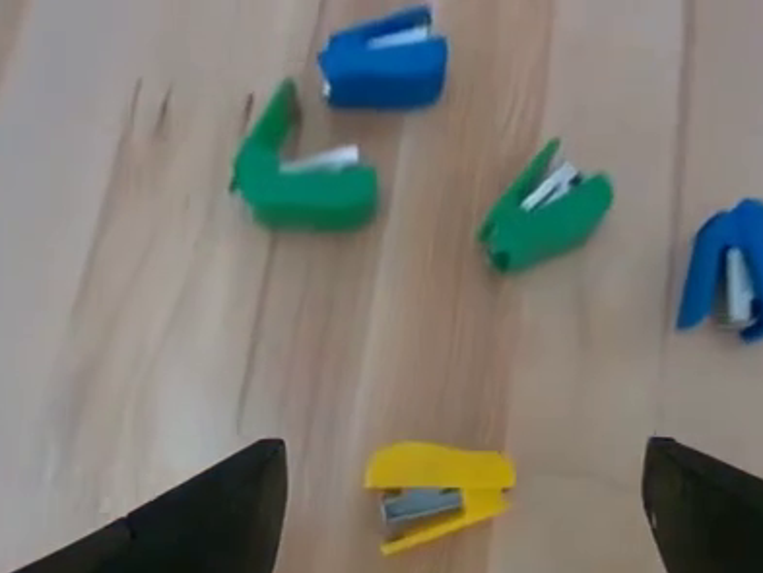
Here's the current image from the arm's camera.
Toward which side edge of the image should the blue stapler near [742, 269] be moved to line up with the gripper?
left

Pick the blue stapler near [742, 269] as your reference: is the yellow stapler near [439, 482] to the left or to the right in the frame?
left

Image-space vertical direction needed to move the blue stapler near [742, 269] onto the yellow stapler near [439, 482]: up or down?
down

